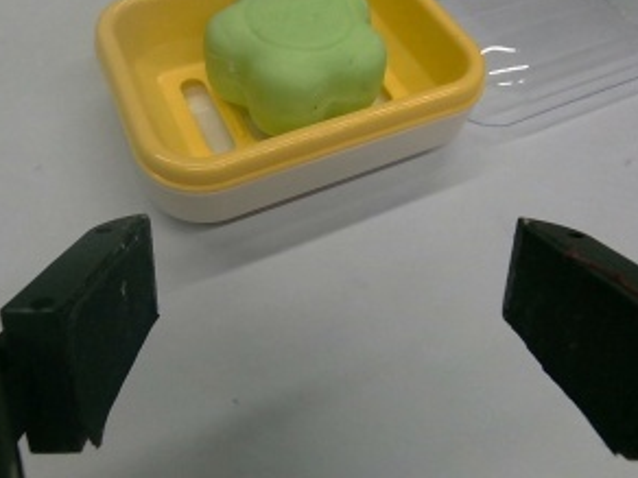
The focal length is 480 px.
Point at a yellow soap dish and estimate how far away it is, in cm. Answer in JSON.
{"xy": [221, 171], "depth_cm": 22.6}
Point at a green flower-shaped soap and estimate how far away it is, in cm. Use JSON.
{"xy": [296, 51], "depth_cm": 24.3}
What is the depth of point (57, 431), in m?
0.069
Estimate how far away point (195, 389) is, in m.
0.212
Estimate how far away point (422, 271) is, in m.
0.250
